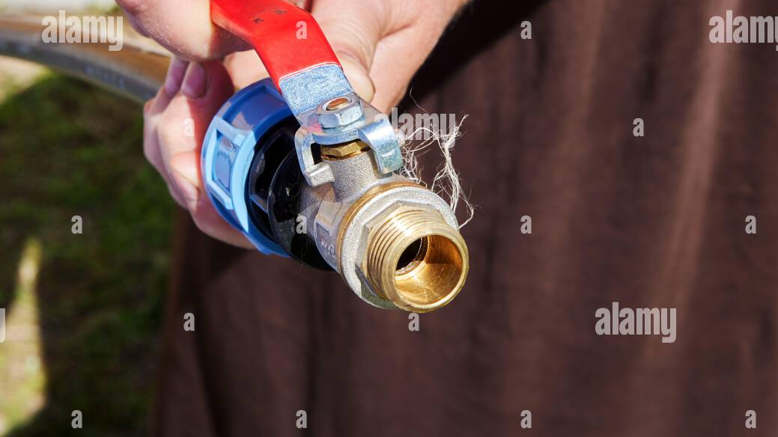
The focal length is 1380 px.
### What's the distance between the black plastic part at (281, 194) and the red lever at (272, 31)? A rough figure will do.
0.04m.

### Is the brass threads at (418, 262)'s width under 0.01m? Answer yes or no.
No.

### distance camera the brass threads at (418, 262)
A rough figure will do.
0.34m.

